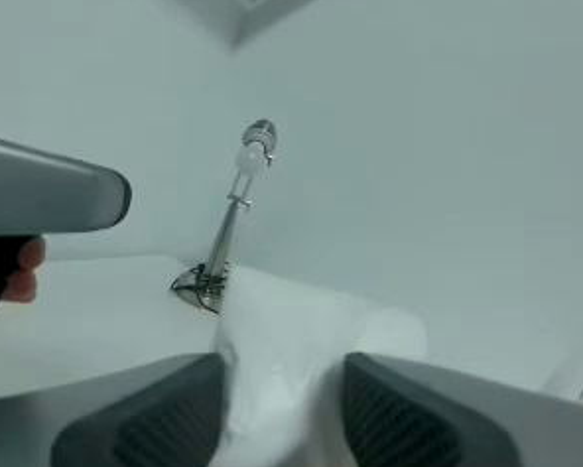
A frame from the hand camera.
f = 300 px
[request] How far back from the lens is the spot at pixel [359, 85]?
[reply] Roughly 681 mm.
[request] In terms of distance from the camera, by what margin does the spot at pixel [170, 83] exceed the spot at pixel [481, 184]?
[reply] Roughly 126 mm.
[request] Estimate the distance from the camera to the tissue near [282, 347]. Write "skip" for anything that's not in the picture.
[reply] Roughly 116 mm.
